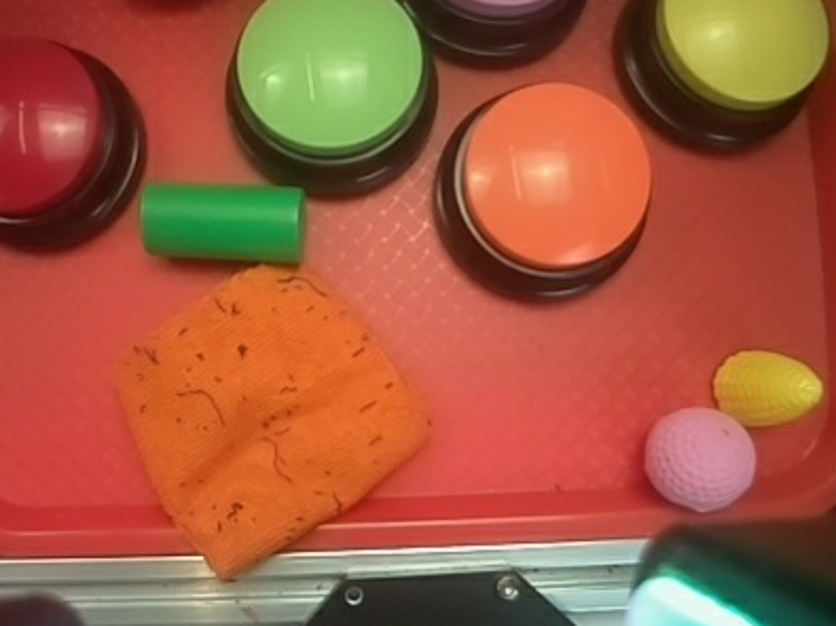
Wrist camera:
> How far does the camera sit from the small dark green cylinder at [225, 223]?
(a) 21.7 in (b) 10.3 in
b
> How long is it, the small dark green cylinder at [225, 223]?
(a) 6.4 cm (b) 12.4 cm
a
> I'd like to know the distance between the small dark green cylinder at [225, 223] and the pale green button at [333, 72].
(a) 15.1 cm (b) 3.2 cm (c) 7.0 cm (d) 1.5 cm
c
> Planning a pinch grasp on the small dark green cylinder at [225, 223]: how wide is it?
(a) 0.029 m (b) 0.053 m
a
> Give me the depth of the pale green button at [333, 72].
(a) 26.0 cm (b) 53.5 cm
a
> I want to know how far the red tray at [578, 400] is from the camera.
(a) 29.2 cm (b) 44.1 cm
a
